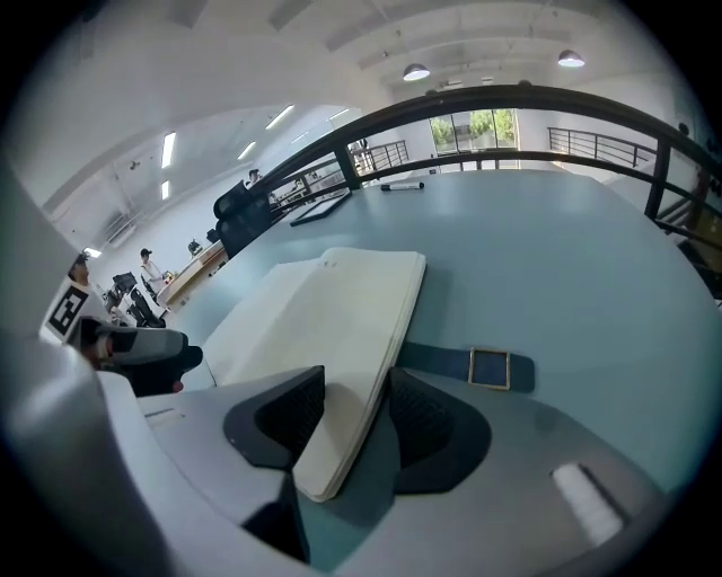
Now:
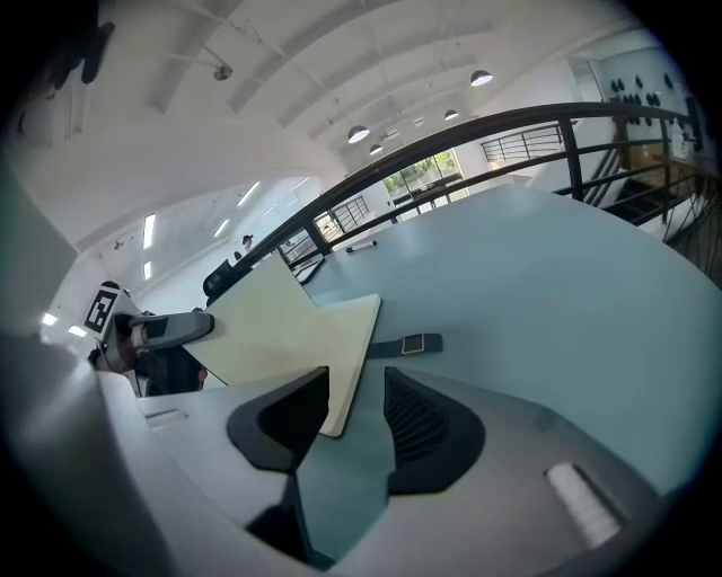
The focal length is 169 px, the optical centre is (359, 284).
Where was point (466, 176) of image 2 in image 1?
[522, 150]
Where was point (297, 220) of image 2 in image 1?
[327, 142]
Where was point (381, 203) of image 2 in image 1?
[424, 153]
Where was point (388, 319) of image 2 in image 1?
[436, 300]
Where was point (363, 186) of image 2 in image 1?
[418, 118]
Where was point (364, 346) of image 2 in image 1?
[391, 340]
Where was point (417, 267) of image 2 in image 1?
[485, 232]
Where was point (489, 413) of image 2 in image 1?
on the gripper
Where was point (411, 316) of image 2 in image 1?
[475, 307]
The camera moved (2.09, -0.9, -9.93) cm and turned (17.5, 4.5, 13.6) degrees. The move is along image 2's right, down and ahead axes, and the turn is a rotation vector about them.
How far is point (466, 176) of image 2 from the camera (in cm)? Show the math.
Match in image 1: (522, 150)
Lens distortion: too large to triangulate
Depth ≈ 436.7 cm
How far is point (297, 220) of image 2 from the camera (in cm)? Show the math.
Match in image 1: (327, 142)
Lens distortion: too large to triangulate
Depth ≈ 82.4 cm
